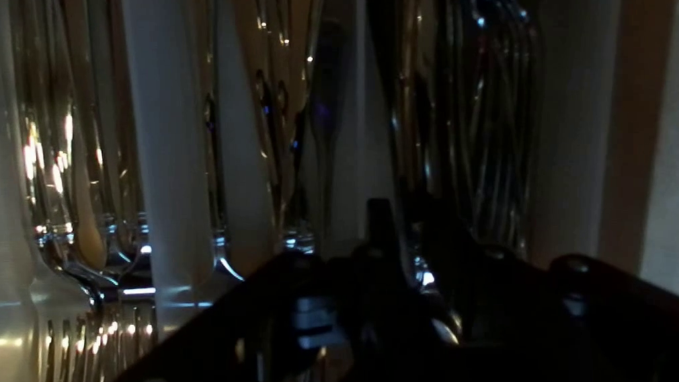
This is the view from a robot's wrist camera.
| nearer the camera, the surface at (667, 210) or the surface at (393, 70) | the surface at (667, 210) |
| farther from camera (the surface at (206, 15) vs the surface at (624, 122)) | the surface at (206, 15) |
| more distant of the surface at (122, 327) / the surface at (160, 65) | the surface at (122, 327) |
